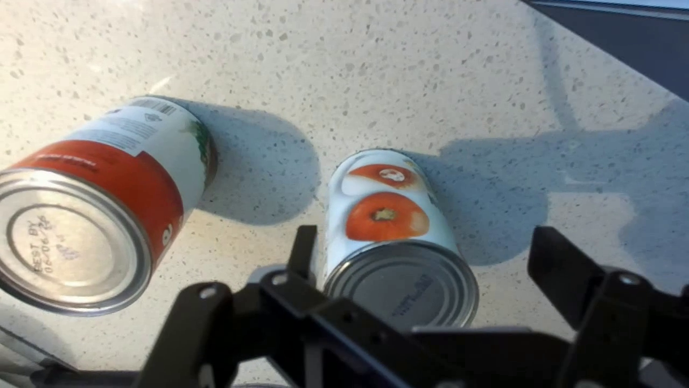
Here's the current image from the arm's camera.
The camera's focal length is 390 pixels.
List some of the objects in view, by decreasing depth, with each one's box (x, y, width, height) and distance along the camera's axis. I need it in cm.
- tomato tin can: [325, 149, 153, 182]; 17.5 cm
- tomato tin can: [0, 96, 217, 220]; 16.0 cm

